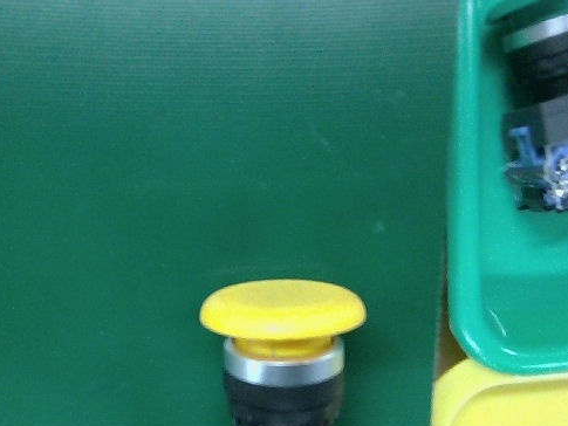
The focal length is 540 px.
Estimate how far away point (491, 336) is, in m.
0.201
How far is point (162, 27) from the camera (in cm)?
14.3
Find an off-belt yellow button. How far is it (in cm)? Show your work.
Pixel: (279, 318)
Edges: (200, 320), (363, 320)
Span in pixels = 363 - 200 = 163 px
True span ≈ 4.0 cm
Depth = focal length · true span / span in pixels = 540 · 4.0 / 163 = 13.3 cm
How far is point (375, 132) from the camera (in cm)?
15.0
